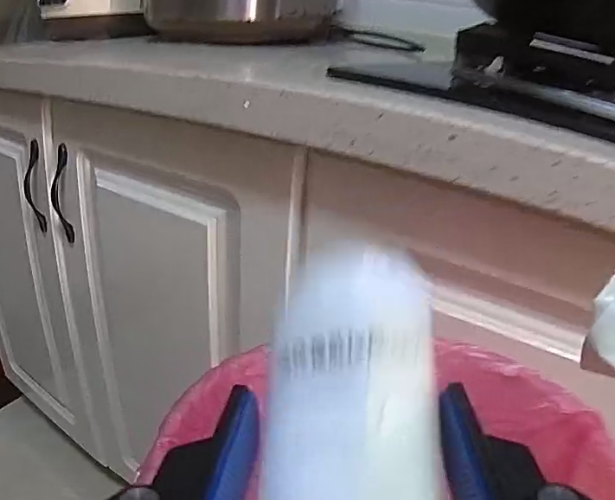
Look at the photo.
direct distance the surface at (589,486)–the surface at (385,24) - 34.1 inches.
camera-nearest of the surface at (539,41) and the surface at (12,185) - The surface at (539,41).
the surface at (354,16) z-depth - 36.9 inches.
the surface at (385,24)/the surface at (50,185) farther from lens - The surface at (385,24).
